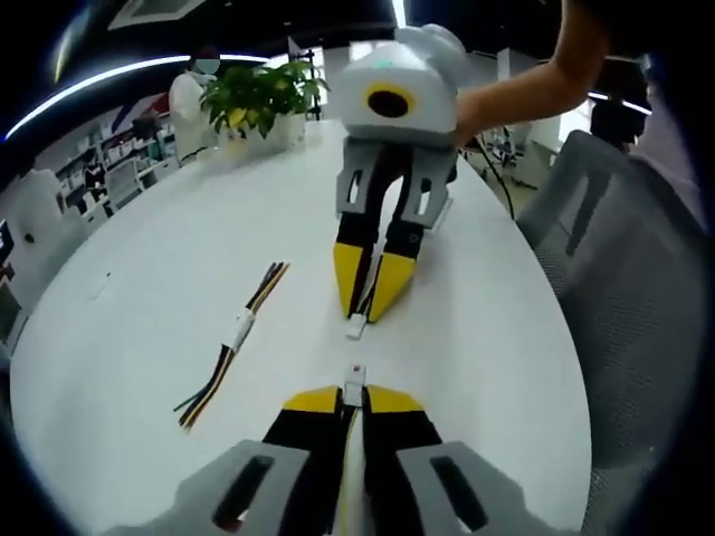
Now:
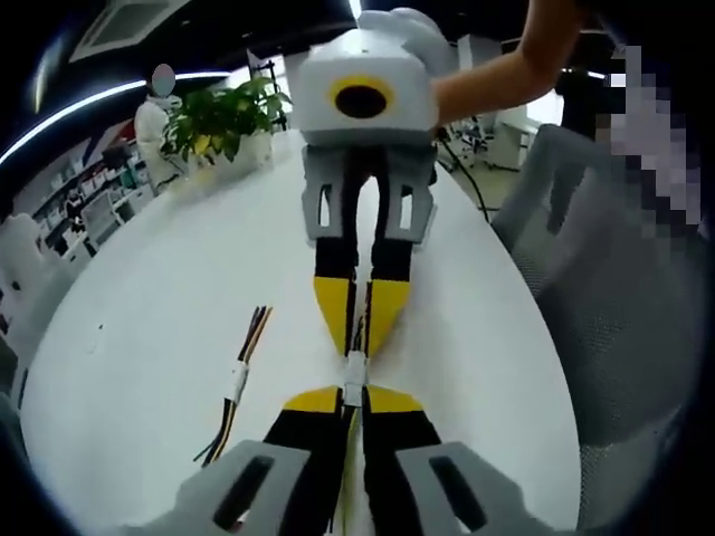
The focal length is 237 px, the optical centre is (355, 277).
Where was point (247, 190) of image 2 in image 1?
[277, 166]
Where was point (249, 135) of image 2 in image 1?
[284, 115]
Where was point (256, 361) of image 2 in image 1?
[264, 313]
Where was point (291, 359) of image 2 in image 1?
[301, 315]
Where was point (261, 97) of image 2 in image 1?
[300, 80]
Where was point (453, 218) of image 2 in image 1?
[478, 211]
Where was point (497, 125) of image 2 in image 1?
[528, 143]
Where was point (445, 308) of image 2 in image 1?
[465, 288]
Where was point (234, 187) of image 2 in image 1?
[263, 162]
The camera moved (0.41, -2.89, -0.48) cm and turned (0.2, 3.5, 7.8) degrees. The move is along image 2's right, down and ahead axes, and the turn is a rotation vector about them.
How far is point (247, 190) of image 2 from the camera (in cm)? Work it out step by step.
Match in image 1: (277, 166)
Lens distortion: too large to triangulate
Depth by eye ≈ 49.0 cm
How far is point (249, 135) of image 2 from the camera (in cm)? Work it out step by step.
Match in image 1: (284, 115)
Lens distortion: too large to triangulate
Depth by eye ≈ 52.0 cm
